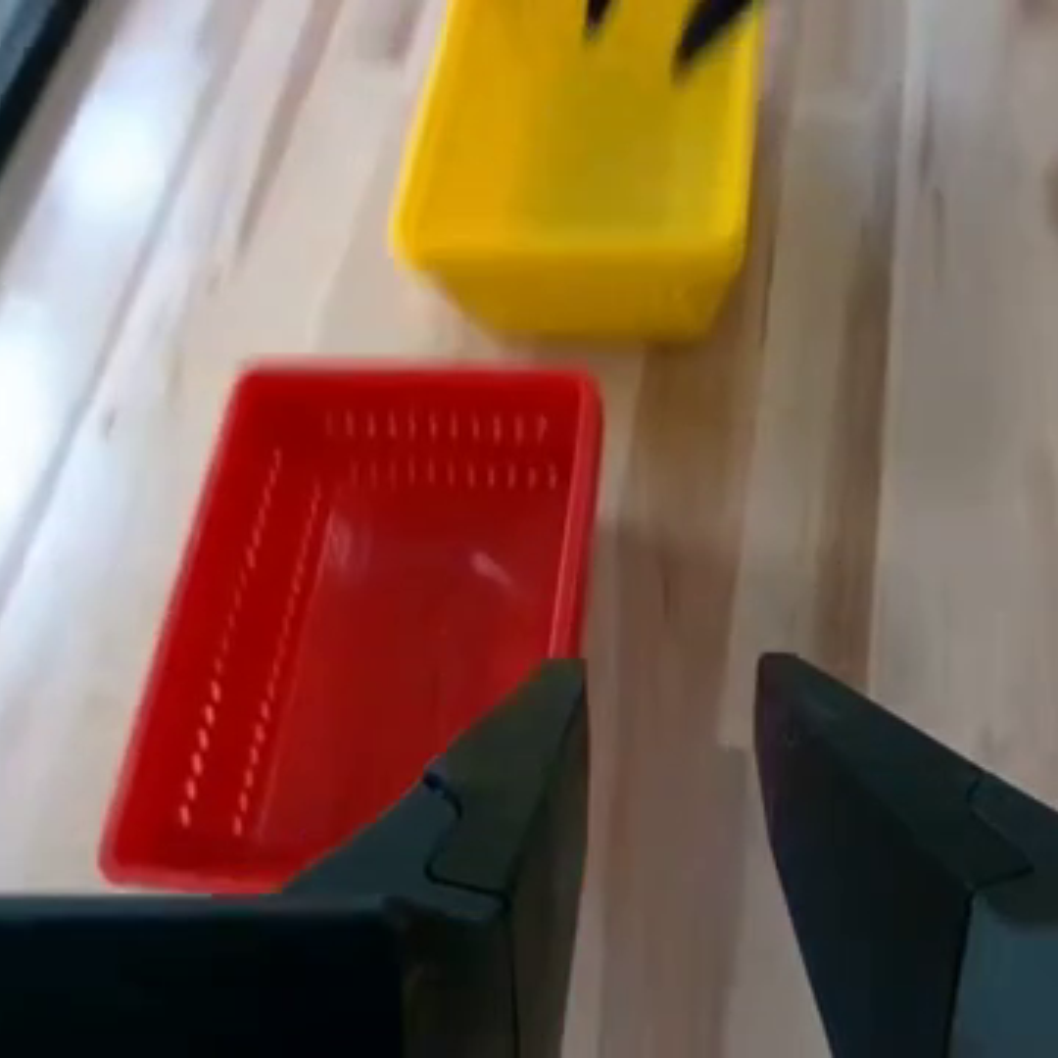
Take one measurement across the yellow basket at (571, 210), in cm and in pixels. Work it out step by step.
Physical span ≈ 11.4 cm
Opposite edges: (409, 154), (746, 176)
Span in pixels = sqrt((746 - 409)^2 + (176 - 154)^2) = 338 px
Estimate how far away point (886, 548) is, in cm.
31.7
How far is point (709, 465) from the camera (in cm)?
33.7
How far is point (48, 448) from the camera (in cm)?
37.9
